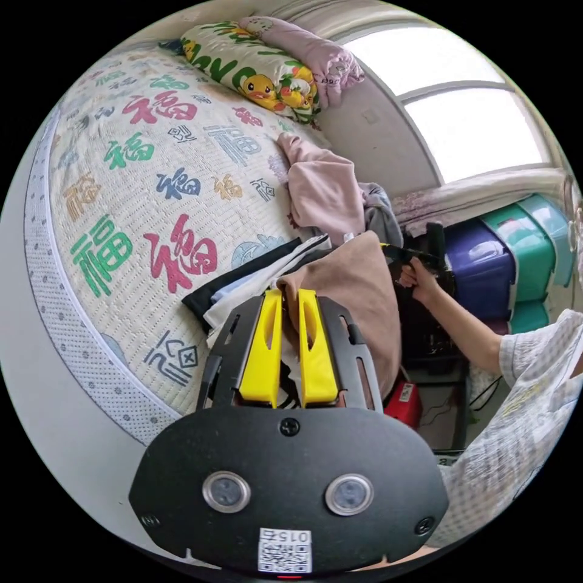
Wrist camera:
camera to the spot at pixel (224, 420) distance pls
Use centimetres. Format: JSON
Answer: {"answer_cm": 4.6}
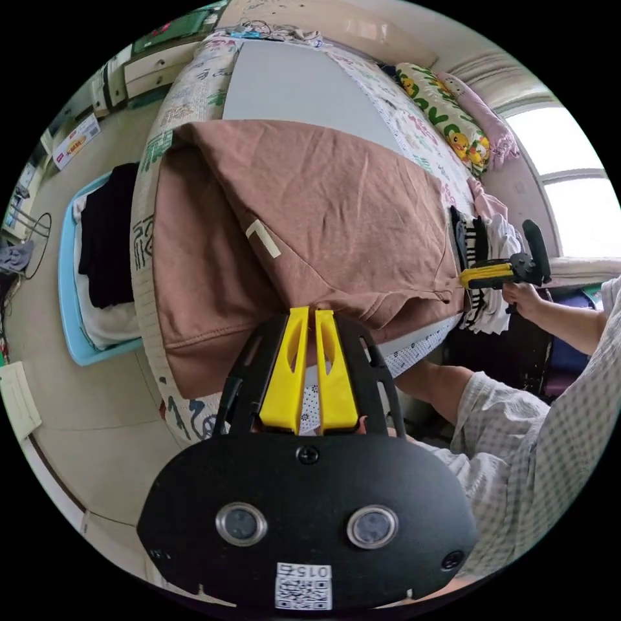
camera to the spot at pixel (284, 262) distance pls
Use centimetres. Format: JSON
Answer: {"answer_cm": 17.1}
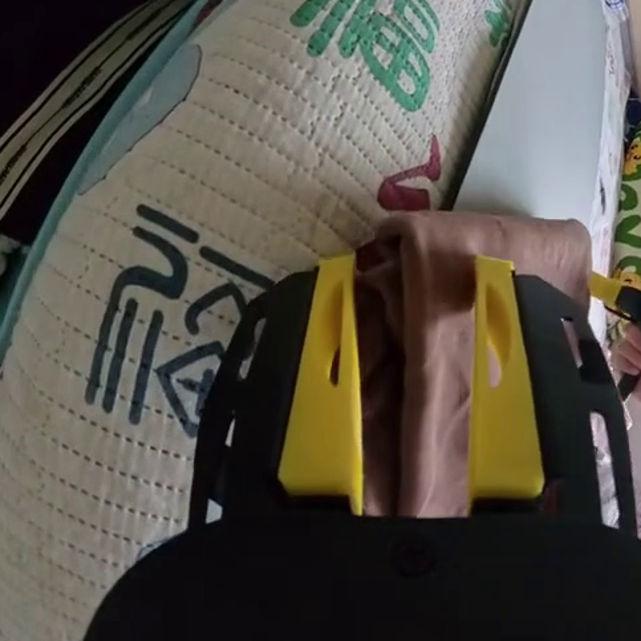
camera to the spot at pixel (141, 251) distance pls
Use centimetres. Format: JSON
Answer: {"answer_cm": 13.3}
